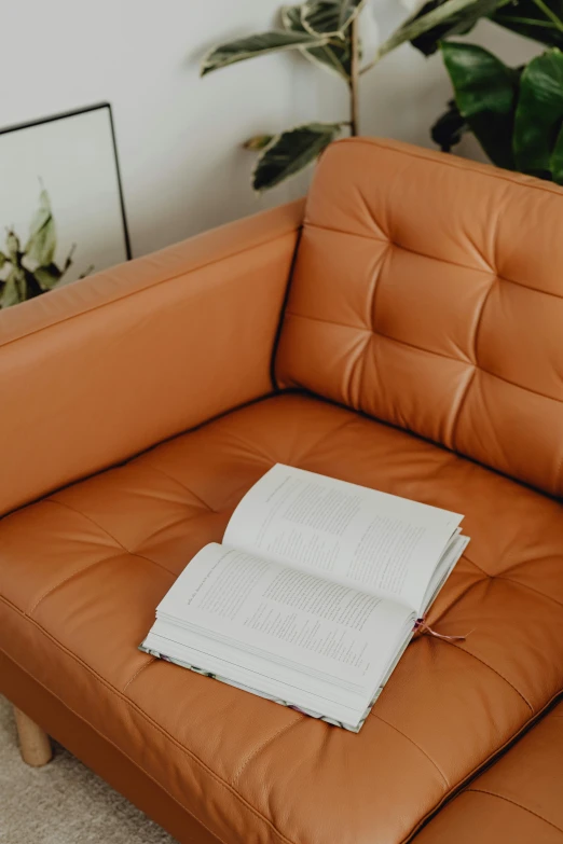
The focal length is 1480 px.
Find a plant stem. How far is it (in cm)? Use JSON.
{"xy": [354, 79], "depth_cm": 207.5}
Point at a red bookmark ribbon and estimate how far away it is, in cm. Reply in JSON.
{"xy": [433, 633], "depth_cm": 148.3}
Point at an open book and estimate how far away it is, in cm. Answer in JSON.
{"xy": [309, 594], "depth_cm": 147.4}
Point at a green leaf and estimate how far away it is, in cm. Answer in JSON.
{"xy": [484, 97], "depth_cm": 187.7}
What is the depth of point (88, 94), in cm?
199.4
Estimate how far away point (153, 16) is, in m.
2.022
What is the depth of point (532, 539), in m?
1.605
